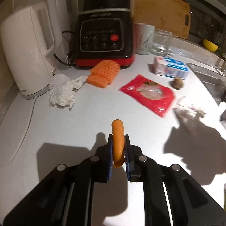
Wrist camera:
The distance from the camera to the white counter near 67,132 is 0.178 metres.
Looking at the mug near 144,41 and the red packet near 147,92, what sits nearer the lens is the red packet.
The depth at the blurred white scrap near 187,111 is 0.174 metres.
The surface at 134,160 is at a depth of 0.076 metres.
In camera coordinates, the crumpled white tissue near 62,91 has a depth of 0.212 metres.
